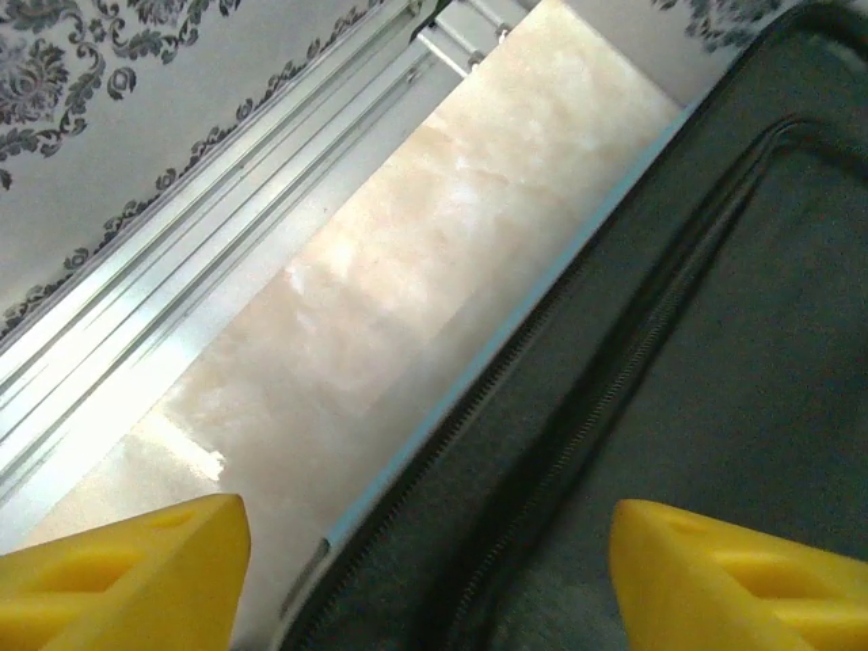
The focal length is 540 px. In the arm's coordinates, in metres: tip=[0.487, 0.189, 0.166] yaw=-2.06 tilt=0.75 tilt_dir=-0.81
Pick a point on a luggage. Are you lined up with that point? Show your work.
Luggage: pixel (705, 341)
Where the gripper would land, going straight down: (389, 509)
Offset right in the picture ≈ 0.110 m
Offset up in the picture ≈ 0.052 m
Picture right, in the arm's axes = (cos(yaw), sin(yaw)) = (cos(-2.06), sin(-2.06)) = (-0.470, -0.883)
Picture up, in the arm's axes = (-sin(yaw), cos(yaw)) = (0.883, -0.470)
Move = offset right × picture right + offset up × picture up = 0.110 × (-0.470, -0.883) + 0.052 × (0.883, -0.470) = (-0.006, -0.122) m
Target = tip + move = (0.487, 0.189) + (-0.006, -0.122) = (0.481, 0.067) m
Distance to move = √((-0.006)² + (-0.122)²) = 0.122 m
Lined up (within 0.02 m)? 0.122 ≥ 0.02, so no
